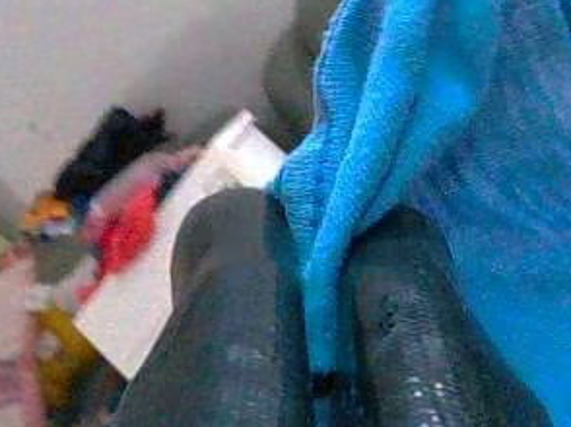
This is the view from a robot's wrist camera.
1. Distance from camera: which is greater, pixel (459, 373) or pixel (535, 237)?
pixel (535, 237)
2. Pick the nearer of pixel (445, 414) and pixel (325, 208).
pixel (445, 414)
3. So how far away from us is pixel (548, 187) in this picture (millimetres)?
105
